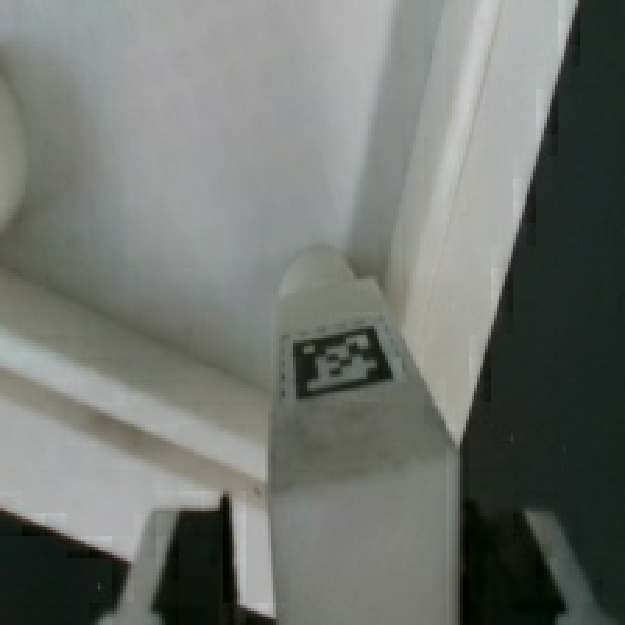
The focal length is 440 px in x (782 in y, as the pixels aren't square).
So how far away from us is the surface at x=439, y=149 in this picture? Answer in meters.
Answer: About 0.126m from the camera.
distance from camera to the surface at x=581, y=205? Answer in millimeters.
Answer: 163mm or so.
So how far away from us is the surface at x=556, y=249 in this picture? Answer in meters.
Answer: Approximately 0.165m.
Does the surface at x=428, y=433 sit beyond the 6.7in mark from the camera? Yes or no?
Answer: no
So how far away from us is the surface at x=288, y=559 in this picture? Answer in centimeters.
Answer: It's 7.0cm away.
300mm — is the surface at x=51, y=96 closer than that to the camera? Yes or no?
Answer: yes
